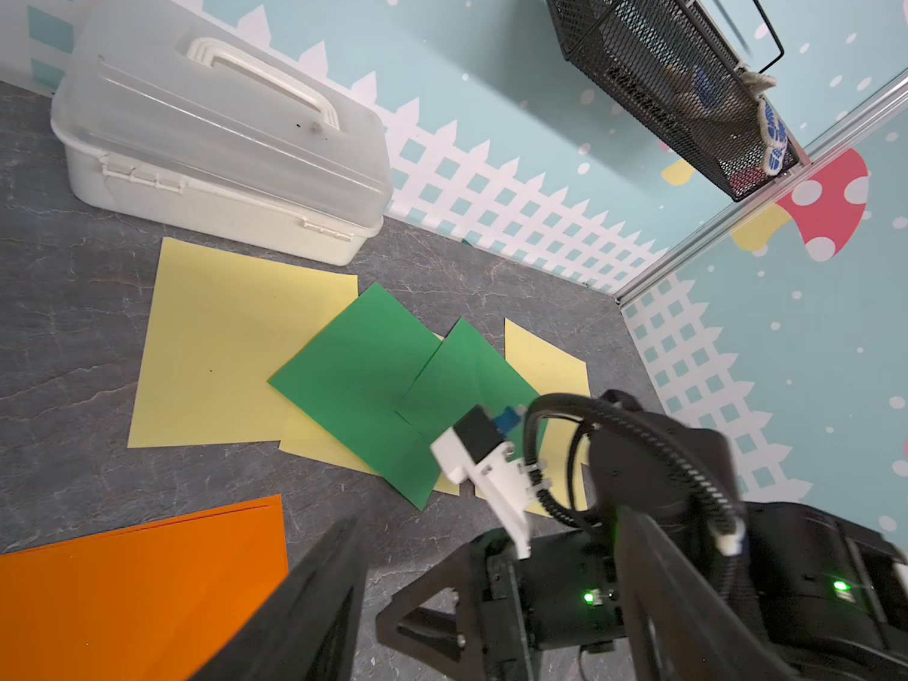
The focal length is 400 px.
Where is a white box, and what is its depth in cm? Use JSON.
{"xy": [206, 139], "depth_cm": 33.0}
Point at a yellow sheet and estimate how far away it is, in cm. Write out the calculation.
Location: (238, 309)
Edge pixels: (251, 442), (270, 261)
Apparent span = sqrt((270 - 251)**2 + (442 - 261)**2) = 182 px
Actual span ~ 18.6 cm
Depth = focal length * actual span / apparent span = 400 * 18.6 / 182 = 40.9 cm
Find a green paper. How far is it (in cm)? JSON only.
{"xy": [350, 376], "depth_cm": 42.8}
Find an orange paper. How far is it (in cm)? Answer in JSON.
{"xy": [122, 605], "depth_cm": 24.9}
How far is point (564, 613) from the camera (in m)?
0.230
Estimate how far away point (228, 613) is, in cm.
27.7
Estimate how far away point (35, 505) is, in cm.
24.9
